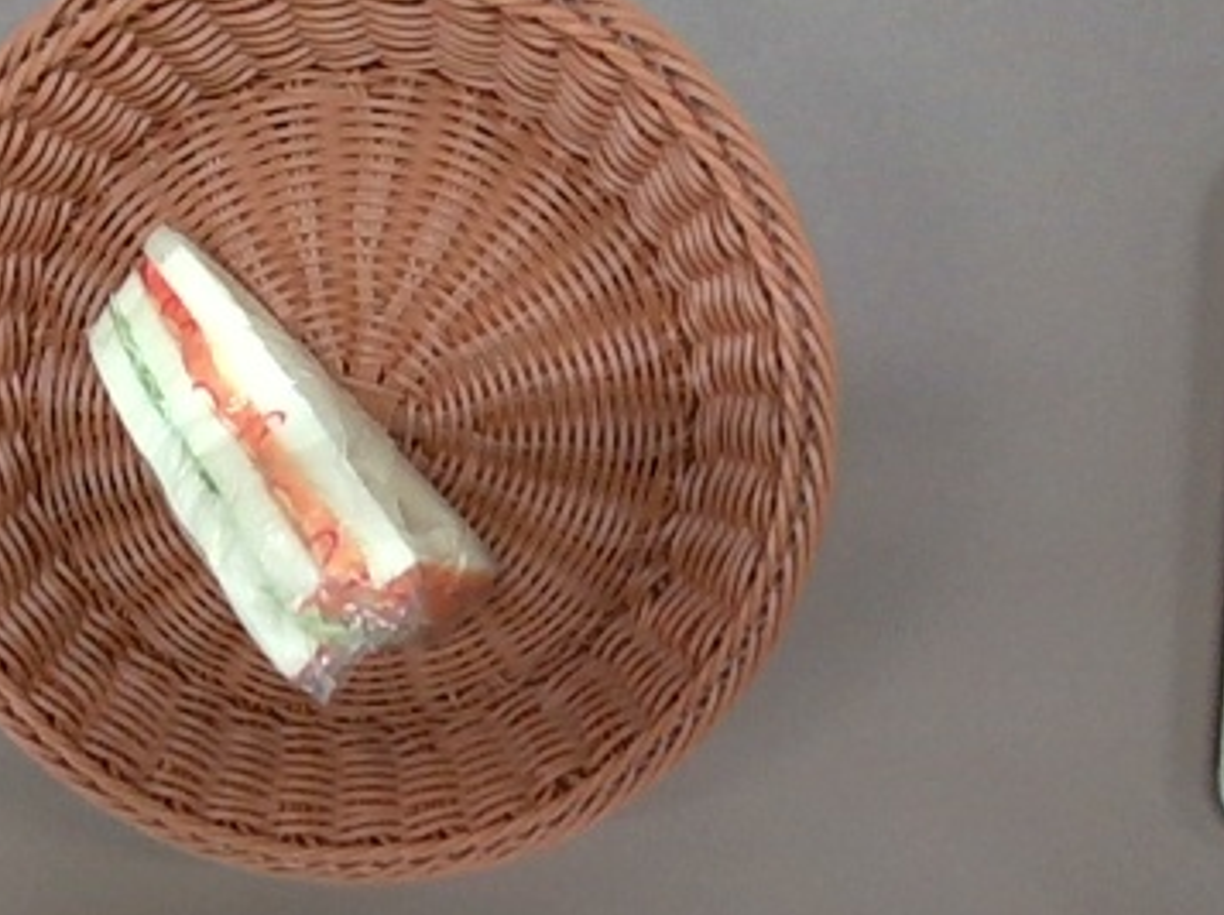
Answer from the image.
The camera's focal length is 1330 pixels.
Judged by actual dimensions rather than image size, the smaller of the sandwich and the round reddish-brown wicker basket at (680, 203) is the sandwich.
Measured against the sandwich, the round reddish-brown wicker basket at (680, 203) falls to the right in the image.
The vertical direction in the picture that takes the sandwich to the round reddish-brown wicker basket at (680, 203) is up.
